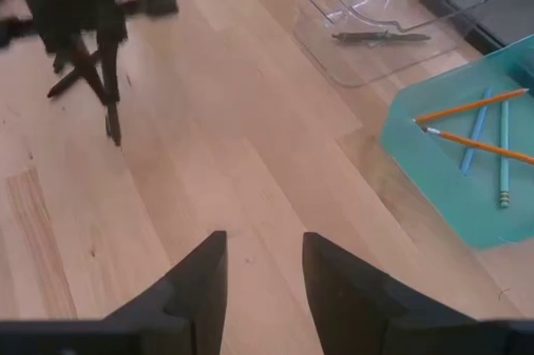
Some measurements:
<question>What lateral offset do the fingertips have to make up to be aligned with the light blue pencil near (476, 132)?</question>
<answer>28 cm to the right</answer>
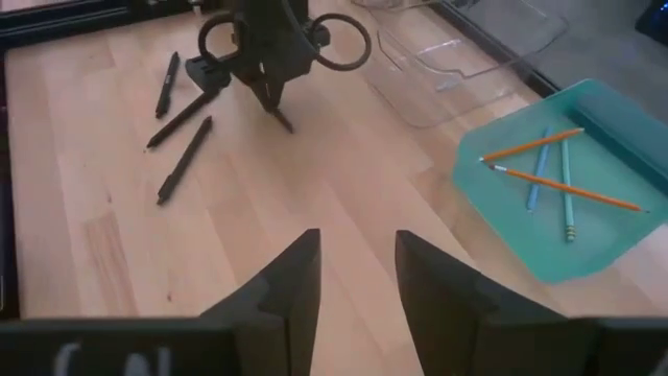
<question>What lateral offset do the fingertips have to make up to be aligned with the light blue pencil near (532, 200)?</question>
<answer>23 cm to the right</answer>
